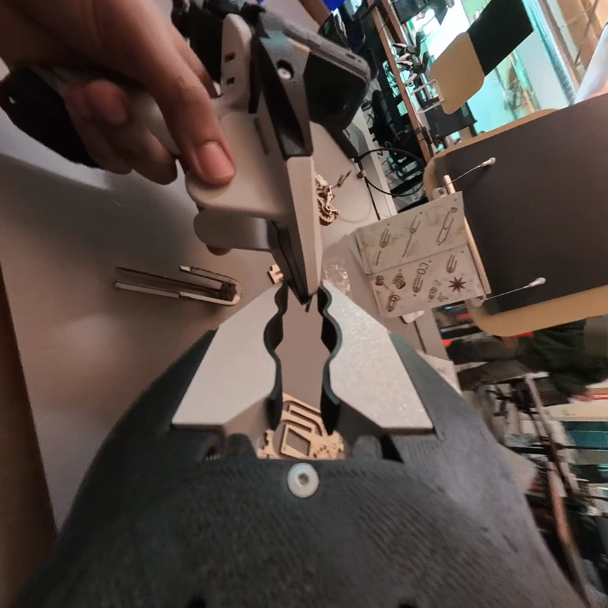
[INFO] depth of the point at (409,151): 173 cm
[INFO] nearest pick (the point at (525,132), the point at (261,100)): the point at (261,100)
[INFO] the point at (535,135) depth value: 41 cm
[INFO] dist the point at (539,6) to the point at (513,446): 730 cm
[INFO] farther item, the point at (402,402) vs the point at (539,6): the point at (539,6)
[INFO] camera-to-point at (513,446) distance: 377 cm
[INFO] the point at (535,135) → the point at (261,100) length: 52 cm
